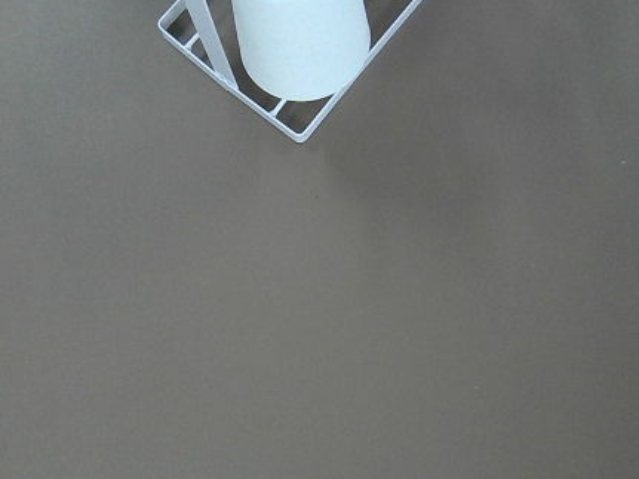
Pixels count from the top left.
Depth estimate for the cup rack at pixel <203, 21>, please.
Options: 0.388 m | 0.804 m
0.388 m
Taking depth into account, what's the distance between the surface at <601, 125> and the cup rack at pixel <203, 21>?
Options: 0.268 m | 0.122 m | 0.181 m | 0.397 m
0.268 m
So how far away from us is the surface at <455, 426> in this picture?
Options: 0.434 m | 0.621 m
0.434 m
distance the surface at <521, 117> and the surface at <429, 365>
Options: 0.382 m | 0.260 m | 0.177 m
0.177 m
